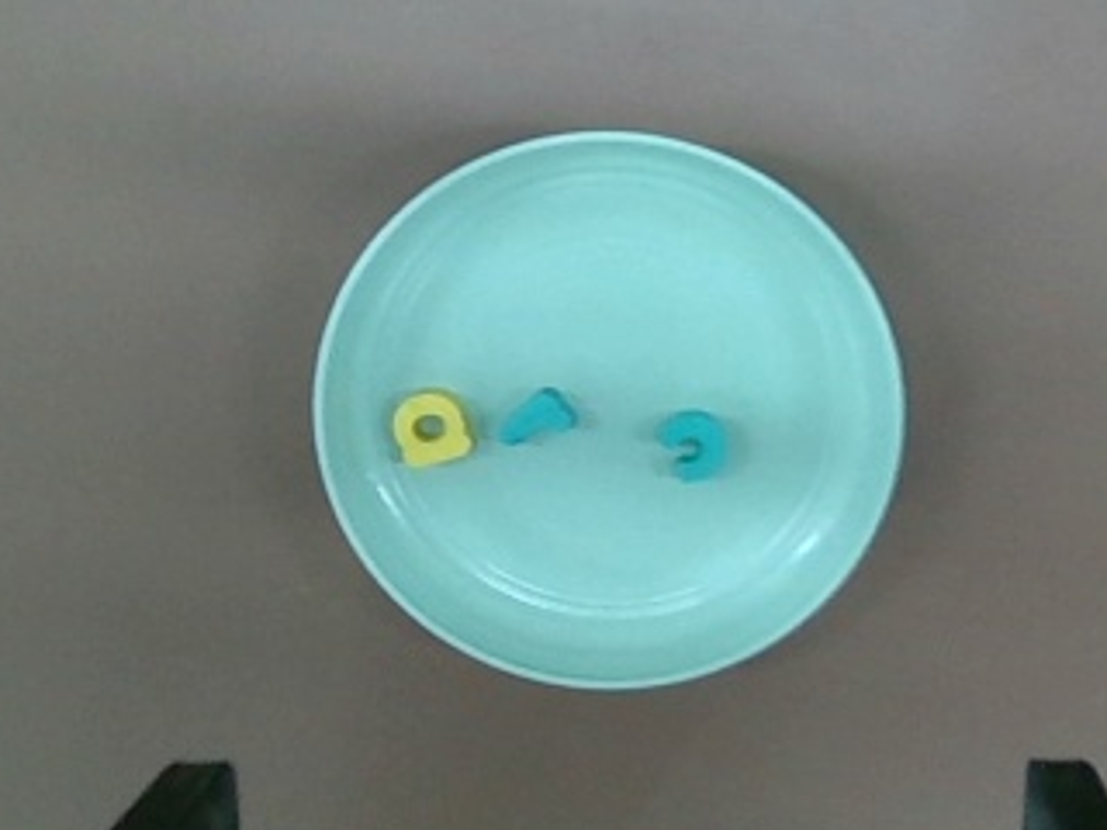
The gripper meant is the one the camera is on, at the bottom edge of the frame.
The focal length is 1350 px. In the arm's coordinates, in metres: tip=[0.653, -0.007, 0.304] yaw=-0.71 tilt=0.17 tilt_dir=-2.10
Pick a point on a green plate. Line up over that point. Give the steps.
Green plate: pixel (634, 271)
Where the gripper would land: (662, 245)
Offset right in the image ≈ -0.010 m
Offset up in the image ≈ -0.008 m
Image right, in the arm's axes = (cos(yaw), sin(yaw)) = (cos(-0.71), sin(-0.71)) = (0.758, -0.652)
Image up, in the arm's axes = (-sin(yaw), cos(yaw)) = (0.652, 0.758)
Move = offset right × image right + offset up × image up = -0.010 × (0.758, -0.652) + (-0.008) × (0.652, 0.758) = (-0.013, 0.000) m
Goal = tip + move = (0.653, -0.007) + (-0.013, 0.000) = (0.640, -0.007) m
Distance to move = √((-0.013)² + 0.000²) = 0.013 m
Lined up to begin with (within 0.02 m)? 0.013 < 0.02, so yes
